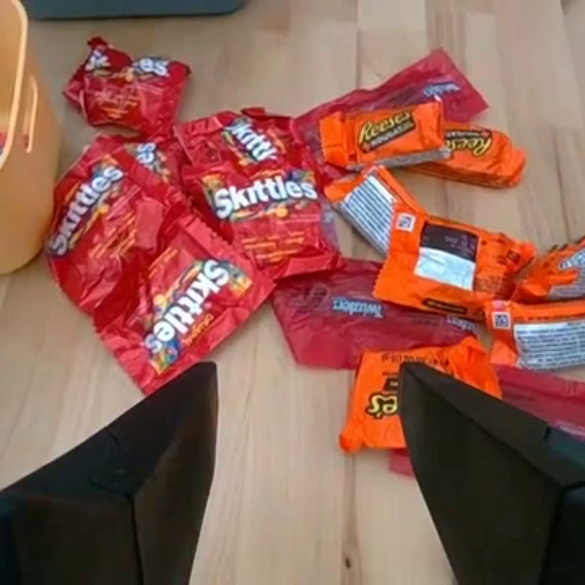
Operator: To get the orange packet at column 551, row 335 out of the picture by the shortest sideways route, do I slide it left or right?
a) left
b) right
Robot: b) right
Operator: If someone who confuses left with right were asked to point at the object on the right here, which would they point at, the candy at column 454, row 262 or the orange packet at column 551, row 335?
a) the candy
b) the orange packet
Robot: a) the candy
